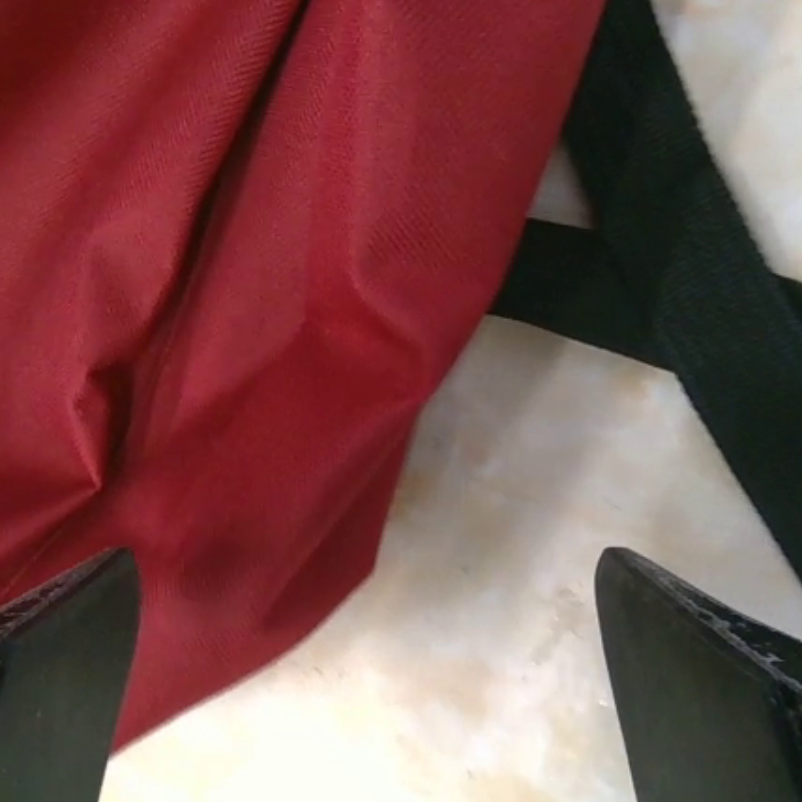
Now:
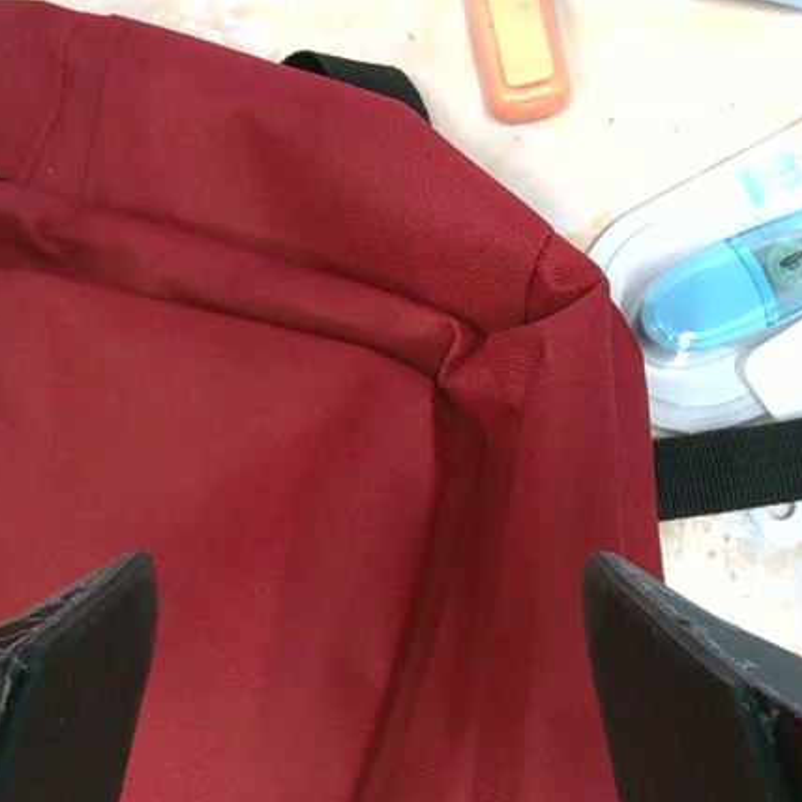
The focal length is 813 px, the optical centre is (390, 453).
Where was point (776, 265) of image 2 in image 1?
out of view
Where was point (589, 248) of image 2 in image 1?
out of view
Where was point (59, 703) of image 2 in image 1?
on the gripper
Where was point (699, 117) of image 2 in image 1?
out of view
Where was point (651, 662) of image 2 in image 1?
on the gripper
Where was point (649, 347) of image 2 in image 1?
out of view
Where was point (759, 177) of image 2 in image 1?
out of view
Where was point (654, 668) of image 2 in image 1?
on the gripper
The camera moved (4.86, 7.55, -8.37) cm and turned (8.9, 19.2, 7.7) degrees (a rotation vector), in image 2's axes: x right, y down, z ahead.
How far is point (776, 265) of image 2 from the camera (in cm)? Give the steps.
Same point in image 1: out of view, so can't triangulate
Depth by eye ~ 22.6 cm
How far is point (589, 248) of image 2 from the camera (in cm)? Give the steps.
Same point in image 1: out of view, so can't triangulate
Depth by eye ~ 24.7 cm
